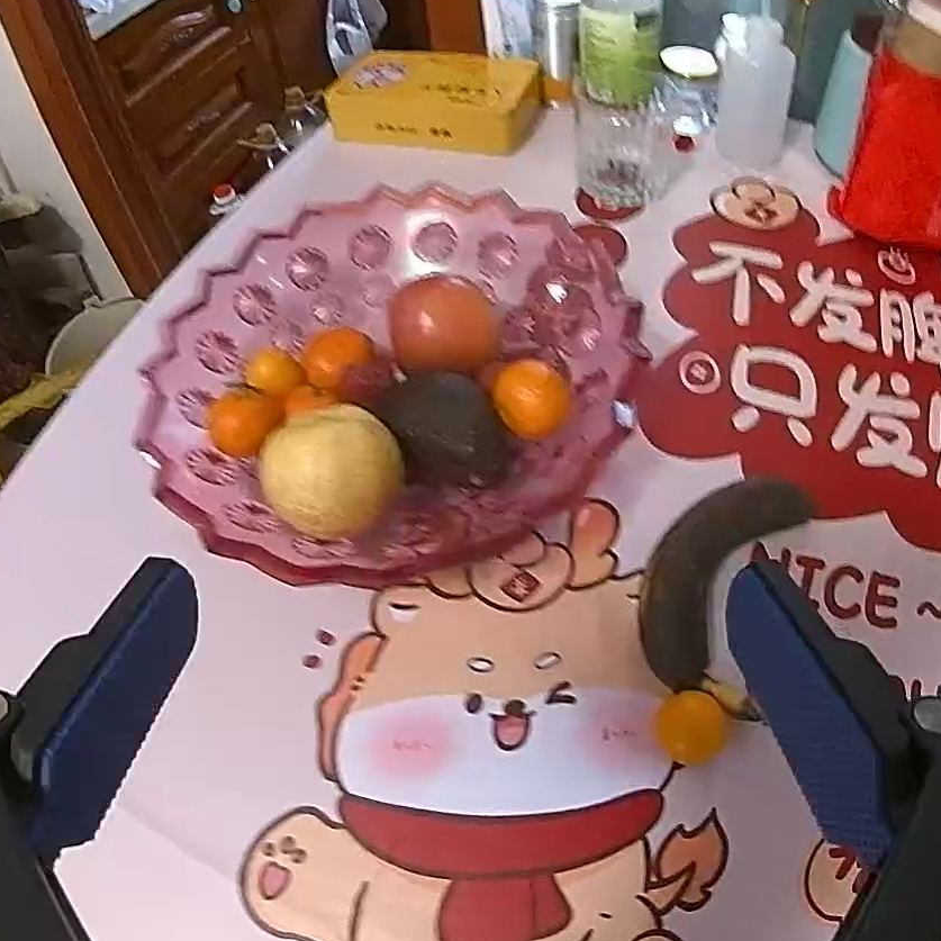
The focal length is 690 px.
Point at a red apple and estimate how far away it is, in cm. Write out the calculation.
Position in the image: (444, 322)
Opposite edges: (387, 324), (500, 324)
Apparent span = 500 - 387 = 113 px
Physical span: about 6.3 cm
Depth = focal length * physical span / apparent span = 690 * 6.3 / 113 = 38.5 cm
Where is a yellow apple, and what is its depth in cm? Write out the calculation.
Position in the image: (332, 468)
Opposite edges: (281, 520), (380, 422)
Apparent span = sqrt((380 - 281)^2 + (520 - 422)^2) = 139 px
Physical span: about 6.5 cm
Depth = focal length * physical span / apparent span = 690 * 6.5 / 139 = 32.3 cm
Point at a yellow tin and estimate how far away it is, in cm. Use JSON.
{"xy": [436, 100], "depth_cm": 56.5}
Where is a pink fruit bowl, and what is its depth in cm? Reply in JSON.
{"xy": [256, 314], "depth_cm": 42.5}
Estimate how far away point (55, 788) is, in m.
0.062
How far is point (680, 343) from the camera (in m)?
0.427
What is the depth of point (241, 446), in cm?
35.0
